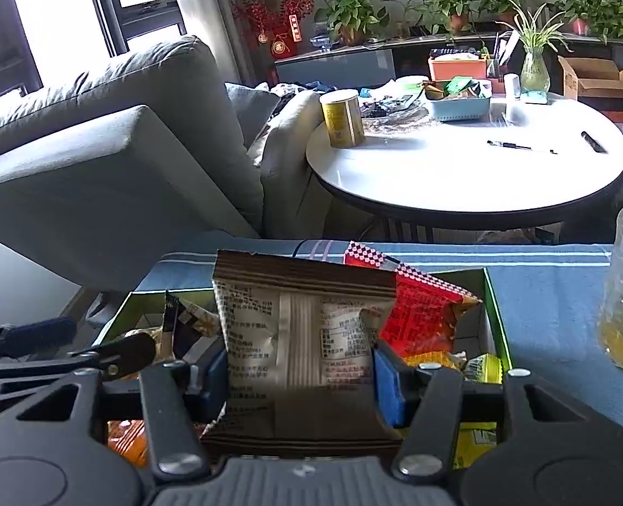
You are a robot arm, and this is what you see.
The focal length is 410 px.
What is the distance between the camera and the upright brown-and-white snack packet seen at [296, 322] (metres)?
0.126
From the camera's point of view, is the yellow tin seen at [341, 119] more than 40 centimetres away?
Yes.
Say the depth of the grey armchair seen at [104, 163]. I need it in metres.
0.449
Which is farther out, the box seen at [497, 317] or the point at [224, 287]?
box seen at [497, 317]
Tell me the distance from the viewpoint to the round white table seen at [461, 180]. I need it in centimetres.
67.2
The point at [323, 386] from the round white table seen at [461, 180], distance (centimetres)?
63.1
